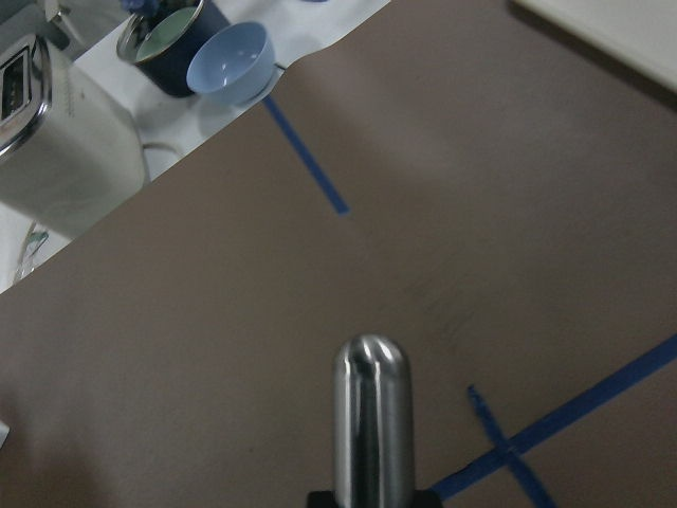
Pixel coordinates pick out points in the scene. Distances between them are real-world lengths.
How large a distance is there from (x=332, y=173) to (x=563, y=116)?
168mm

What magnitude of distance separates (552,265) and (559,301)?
22mm

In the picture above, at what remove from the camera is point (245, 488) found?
0.311m

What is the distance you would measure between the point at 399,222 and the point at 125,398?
249mm

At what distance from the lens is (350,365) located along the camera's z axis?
12.4cm

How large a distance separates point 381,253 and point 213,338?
0.142 metres

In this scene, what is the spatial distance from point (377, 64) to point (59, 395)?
385 millimetres

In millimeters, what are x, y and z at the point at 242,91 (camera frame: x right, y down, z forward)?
(-114, -196, 585)

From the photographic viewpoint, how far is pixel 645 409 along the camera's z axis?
242mm

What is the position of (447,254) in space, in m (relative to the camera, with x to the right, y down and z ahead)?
(0.070, -0.002, 0.318)

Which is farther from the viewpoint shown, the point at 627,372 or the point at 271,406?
the point at 271,406

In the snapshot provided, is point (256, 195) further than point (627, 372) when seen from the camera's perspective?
Yes

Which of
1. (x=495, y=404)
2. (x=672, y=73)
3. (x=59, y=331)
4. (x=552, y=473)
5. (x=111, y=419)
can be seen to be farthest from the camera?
(x=59, y=331)

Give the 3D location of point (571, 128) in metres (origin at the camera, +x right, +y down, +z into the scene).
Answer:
(0.151, -0.083, 0.319)

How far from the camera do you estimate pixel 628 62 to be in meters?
0.322

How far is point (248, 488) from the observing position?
0.310m

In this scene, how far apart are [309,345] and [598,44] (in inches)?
11.26

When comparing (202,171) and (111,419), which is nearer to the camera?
(111,419)

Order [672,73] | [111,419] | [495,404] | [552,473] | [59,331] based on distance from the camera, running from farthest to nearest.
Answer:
[59,331], [111,419], [672,73], [495,404], [552,473]

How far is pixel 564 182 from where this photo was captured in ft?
1.004

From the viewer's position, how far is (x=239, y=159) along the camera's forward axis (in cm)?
43.9

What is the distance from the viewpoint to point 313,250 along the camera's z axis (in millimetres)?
364

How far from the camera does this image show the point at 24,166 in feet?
1.672
